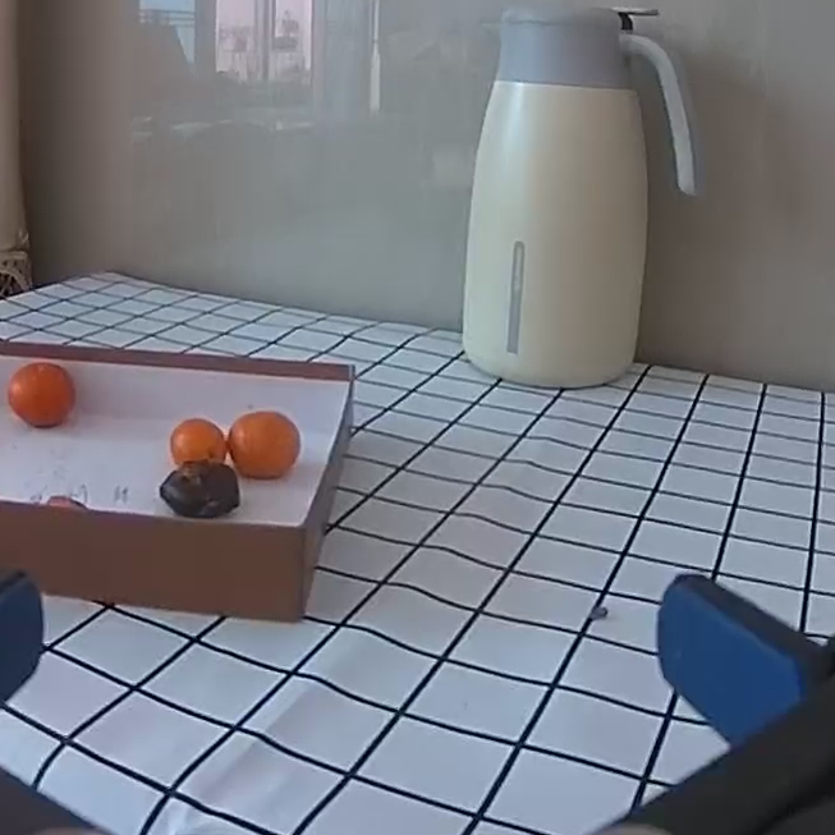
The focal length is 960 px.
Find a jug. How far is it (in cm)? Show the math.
Position in the image: (558, 203)
Edge pixels: (561, 386), (604, 8)
Span in the image = √((604 - 561)² + (386 - 8)²) = 380 px
Real span ≈ 27.2 cm
Depth = focal length · real span / span in the image = 960 · 27.2 / 380 = 68.7 cm
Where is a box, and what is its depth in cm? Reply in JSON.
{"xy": [124, 550], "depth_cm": 39.9}
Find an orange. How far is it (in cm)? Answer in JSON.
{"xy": [260, 441], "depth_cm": 52.1}
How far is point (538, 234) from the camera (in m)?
0.658
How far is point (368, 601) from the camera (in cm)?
42.0
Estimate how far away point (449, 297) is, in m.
0.832
